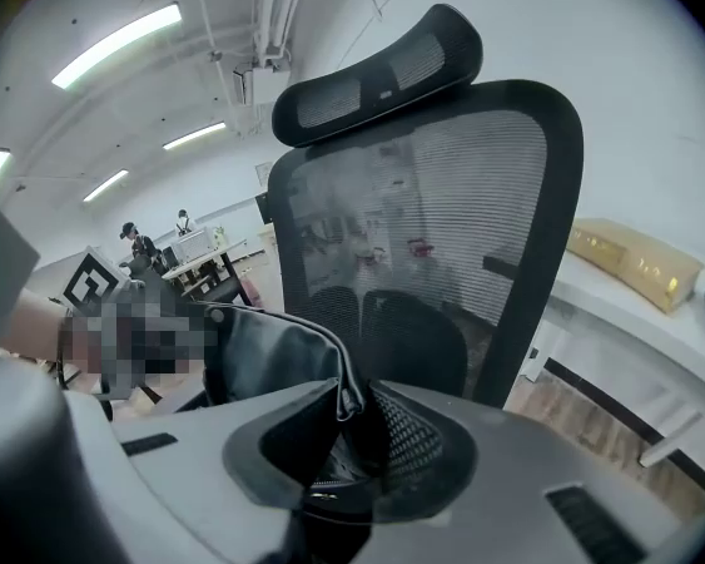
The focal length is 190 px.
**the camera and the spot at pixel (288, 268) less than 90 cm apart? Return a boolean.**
true

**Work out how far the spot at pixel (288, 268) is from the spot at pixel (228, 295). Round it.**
around 137 cm

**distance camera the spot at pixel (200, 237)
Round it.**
around 170 cm

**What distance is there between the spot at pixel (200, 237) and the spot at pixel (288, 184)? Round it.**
around 203 cm

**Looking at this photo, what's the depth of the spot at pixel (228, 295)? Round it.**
around 142 cm

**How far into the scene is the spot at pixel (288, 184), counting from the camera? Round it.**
around 37 cm

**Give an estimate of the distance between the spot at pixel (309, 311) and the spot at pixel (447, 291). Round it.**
around 26 cm

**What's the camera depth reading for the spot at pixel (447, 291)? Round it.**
around 23 cm

